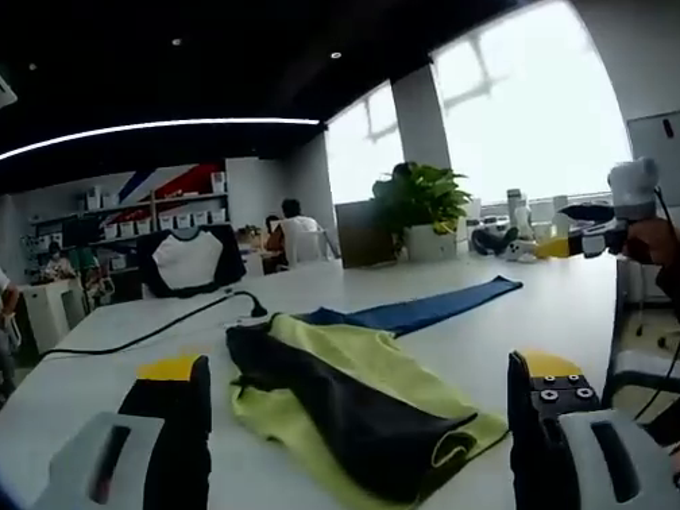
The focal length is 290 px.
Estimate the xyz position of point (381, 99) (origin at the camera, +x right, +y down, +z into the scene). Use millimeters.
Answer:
(510, -2014, 3253)

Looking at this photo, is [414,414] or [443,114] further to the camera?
[443,114]

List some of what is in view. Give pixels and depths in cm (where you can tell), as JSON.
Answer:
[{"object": "white table", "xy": [528, 316], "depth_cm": 34.2}, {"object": "long blue flat strip", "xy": [427, 309], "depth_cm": 46.8}, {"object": "green potted plant", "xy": [424, 205], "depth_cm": 92.6}, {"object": "black cable", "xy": [150, 332]}]

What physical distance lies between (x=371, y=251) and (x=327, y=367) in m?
0.84

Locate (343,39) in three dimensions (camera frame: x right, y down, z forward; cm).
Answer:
(-1.0, -220.1, 230.8)

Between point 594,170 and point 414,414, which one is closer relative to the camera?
point 414,414

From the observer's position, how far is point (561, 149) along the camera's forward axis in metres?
1.62

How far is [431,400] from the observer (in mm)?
222

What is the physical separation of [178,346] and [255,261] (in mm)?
2599

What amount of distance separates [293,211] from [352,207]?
2131 millimetres

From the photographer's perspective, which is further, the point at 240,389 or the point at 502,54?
the point at 502,54

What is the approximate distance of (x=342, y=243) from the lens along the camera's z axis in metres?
1.11

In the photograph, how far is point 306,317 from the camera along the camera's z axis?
0.52m

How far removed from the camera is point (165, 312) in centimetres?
69.2

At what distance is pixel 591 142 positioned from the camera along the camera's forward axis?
1.38m

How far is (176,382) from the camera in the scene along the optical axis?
0.09m

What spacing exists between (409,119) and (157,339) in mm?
3158

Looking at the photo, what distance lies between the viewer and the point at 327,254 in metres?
3.10
